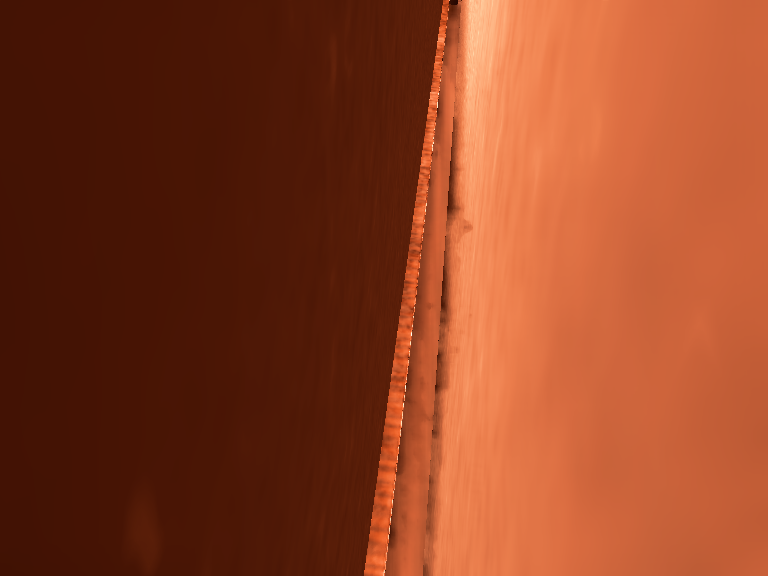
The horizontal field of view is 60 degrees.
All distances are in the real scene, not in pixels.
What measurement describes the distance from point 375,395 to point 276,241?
1102 mm

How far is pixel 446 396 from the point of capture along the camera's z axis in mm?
1323

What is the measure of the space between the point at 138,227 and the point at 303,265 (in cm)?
28.3

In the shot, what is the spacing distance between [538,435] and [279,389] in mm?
204

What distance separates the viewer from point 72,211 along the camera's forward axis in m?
0.173

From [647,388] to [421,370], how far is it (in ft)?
7.215

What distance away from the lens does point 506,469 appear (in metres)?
0.395

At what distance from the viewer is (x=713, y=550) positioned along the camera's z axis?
0.399 feet

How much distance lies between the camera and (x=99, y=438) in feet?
0.654

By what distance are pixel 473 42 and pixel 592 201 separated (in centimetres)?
154.4

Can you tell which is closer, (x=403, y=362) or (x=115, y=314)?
(x=115, y=314)

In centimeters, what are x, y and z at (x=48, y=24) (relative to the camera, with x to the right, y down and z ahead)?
(-7.8, -6.2, 15.5)

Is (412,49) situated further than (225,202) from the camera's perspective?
Yes

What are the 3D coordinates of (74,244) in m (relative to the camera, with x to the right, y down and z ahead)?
(-0.082, -0.011, 0.175)

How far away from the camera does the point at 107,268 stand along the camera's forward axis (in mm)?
194

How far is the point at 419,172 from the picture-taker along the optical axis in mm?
3228

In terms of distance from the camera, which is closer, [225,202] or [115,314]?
[115,314]

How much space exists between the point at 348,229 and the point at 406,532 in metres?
1.357

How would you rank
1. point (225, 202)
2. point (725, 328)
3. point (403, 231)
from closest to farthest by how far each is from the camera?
point (725, 328)
point (225, 202)
point (403, 231)

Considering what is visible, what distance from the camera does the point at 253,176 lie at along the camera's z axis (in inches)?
13.34

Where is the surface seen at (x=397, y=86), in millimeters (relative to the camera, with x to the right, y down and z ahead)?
(26, -386, 1272)

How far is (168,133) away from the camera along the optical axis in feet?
0.751

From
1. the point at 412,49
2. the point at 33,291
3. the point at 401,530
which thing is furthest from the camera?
the point at 401,530
